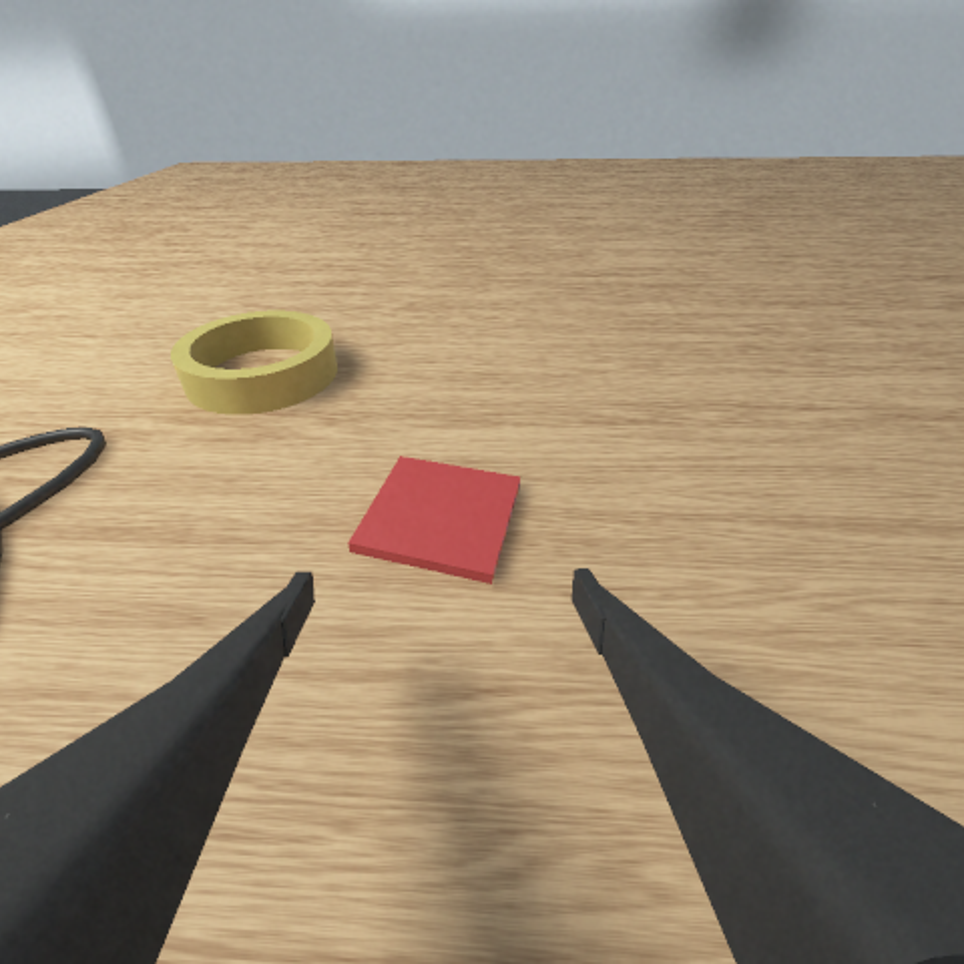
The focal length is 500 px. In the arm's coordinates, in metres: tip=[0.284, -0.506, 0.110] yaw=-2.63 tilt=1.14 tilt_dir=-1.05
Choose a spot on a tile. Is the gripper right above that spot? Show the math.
Tile: pixel (438, 519)
Spot straight below the gripper: (445, 658)
Gap right in the picture ≈ -0.001 m
Gap up in the picture ≈ 0.063 m
Picture right, in the arm's axes = (cos(yaw), sin(yaw)) = (cos(-2.63), sin(-2.63)) = (-0.872, -0.490)
Picture up, in the arm's axes = (-sin(yaw), cos(yaw)) = (0.490, -0.872)
Move = gap right · picture right + gap up · picture up = -0.001 · (-0.872, -0.490) + 0.063 · (0.490, -0.872) = (0.032, -0.054) m
Goal = tip + move = (0.284, -0.506) + (0.032, -0.054) = (0.316, -0.560) m
Length of the move = √(0.032² + (-0.054)²) = 0.063 m
Lined up (within 0.02 m)? 0.063 ≥ 0.02, so no
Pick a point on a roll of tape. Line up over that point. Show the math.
Roll of tape: pixel (256, 382)
Spot straight below the gripper: (445, 658)
Gap right in the picture ≈ -0.105 m
Gap up in the picture ≈ 0.161 m
Picture right, in the arm's axes = (cos(yaw), sin(yaw)) = (cos(-2.63), sin(-2.63)) = (-0.872, -0.490)
Picture up, in the arm's axes = (-sin(yaw), cos(yaw)) = (0.490, -0.872)
Move = gap right · picture right + gap up · picture up = -0.105 · (-0.872, -0.490) + 0.161 · (0.490, -0.872) = (0.170, -0.089) m
Goal = tip + move = (0.284, -0.506) + (0.170, -0.089) = (0.454, -0.595) m
Length of the move = √(0.170² + (-0.089)²) = 0.192 m
Lined up to begin with (within 0.02 m)? 0.192 ≥ 0.02, so no
